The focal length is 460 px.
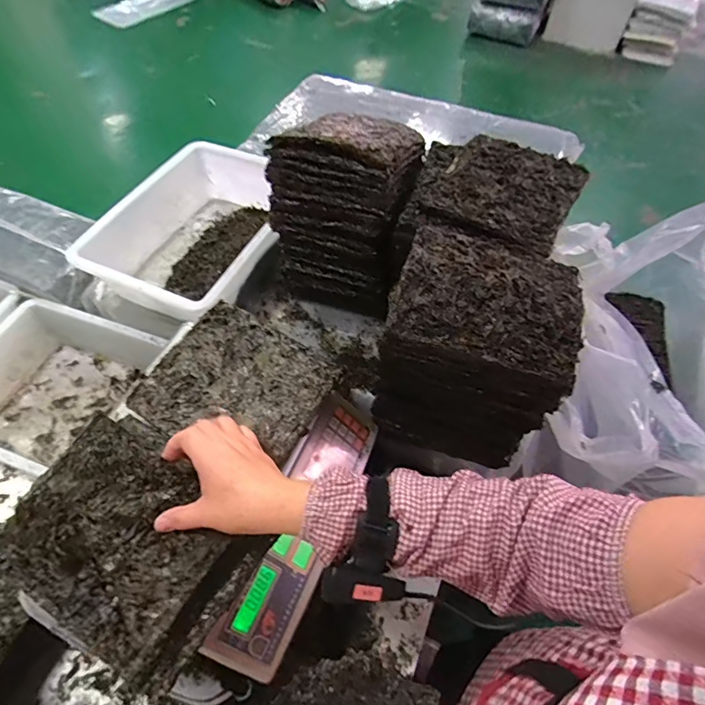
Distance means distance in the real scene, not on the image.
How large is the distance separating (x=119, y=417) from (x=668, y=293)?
1.410 meters

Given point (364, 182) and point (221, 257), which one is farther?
point (221, 257)

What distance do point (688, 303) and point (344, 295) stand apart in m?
0.982

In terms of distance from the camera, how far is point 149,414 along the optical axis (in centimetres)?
52.6

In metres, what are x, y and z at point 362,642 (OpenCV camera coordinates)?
(0.014, 0.414, 0.656)

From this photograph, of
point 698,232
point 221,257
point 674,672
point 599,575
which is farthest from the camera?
point 698,232

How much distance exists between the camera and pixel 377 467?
0.815 m

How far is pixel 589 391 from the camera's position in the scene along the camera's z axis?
2.695 feet

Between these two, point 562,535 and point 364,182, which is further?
point 364,182

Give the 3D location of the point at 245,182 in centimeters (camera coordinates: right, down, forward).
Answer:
(-21.2, -33.8, 91.3)

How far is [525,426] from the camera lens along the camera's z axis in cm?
53.5

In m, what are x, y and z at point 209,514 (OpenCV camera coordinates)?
(-0.128, 0.146, 0.412)

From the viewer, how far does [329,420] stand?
0.612m

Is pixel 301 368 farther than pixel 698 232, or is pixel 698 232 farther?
pixel 698 232

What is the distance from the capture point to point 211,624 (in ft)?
1.393

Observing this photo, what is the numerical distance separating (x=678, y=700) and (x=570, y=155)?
1.367m

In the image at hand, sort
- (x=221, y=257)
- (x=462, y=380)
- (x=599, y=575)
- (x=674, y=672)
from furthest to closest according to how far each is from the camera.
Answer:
1. (x=221, y=257)
2. (x=462, y=380)
3. (x=599, y=575)
4. (x=674, y=672)

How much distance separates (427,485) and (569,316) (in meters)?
0.235

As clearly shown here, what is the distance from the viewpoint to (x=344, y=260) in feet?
2.353

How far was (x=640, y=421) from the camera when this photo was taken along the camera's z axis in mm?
696

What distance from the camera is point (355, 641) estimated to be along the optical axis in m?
0.655

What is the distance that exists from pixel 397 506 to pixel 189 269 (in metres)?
0.621
